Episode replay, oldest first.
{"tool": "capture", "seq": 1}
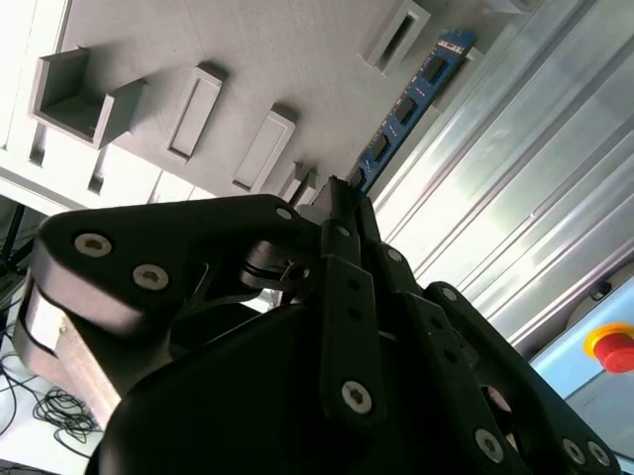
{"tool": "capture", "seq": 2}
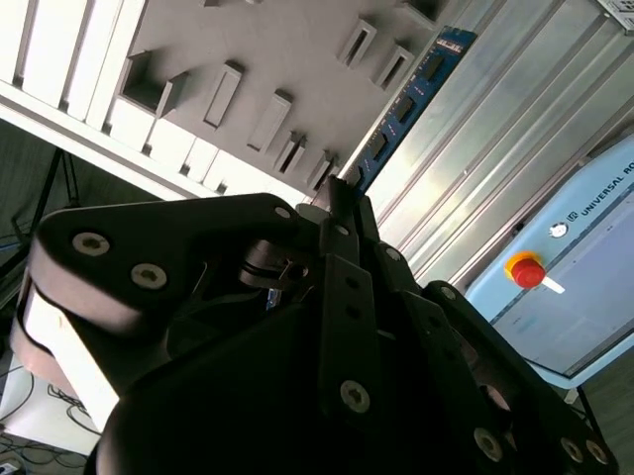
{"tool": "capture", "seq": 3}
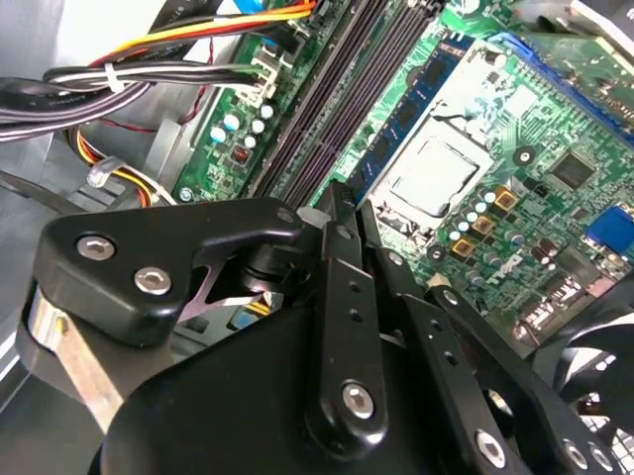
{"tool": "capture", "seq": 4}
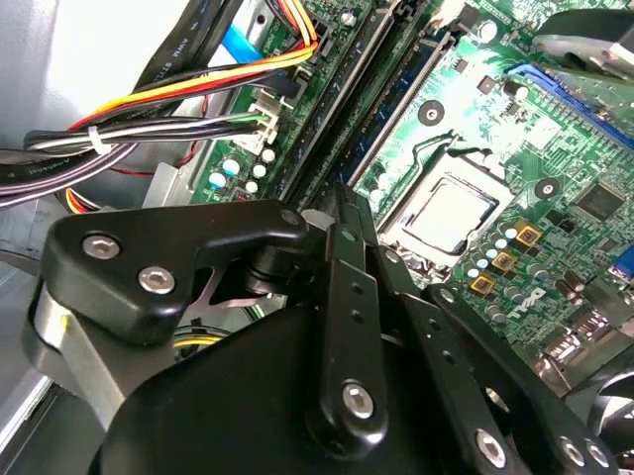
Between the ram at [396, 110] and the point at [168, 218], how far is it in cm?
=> 11.1 cm.
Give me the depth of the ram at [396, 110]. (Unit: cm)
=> 16.5 cm.
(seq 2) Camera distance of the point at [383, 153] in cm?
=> 15.7 cm.
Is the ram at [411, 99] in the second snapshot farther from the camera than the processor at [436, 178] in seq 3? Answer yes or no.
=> No.
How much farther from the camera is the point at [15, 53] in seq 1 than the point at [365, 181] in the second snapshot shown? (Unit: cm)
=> 6.7 cm.
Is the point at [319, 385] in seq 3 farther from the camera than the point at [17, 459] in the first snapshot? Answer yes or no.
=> No.
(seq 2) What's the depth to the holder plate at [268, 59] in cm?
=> 32.7 cm.
